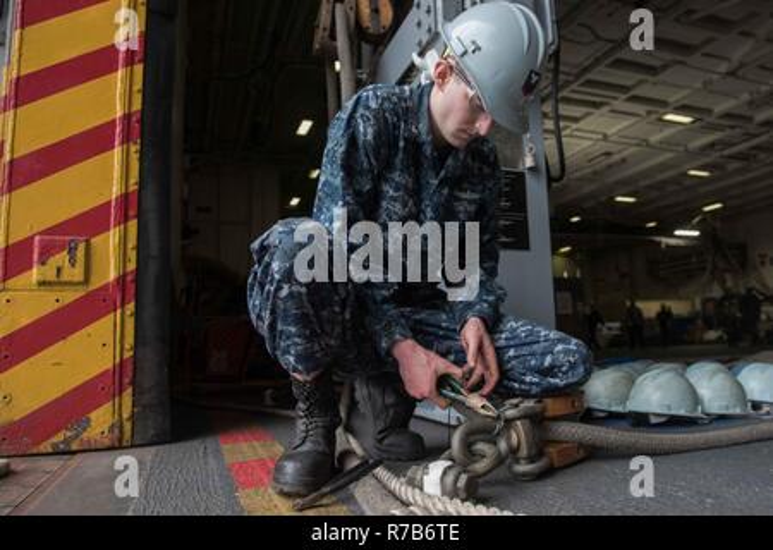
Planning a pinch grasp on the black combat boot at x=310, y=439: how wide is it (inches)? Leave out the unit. 3.5
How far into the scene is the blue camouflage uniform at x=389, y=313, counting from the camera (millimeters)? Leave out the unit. 1773
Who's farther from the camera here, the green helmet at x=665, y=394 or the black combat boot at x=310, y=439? green helmet
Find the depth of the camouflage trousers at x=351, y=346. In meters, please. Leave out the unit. 1.818
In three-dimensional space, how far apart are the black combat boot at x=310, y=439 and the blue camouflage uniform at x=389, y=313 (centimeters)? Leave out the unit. 34.0
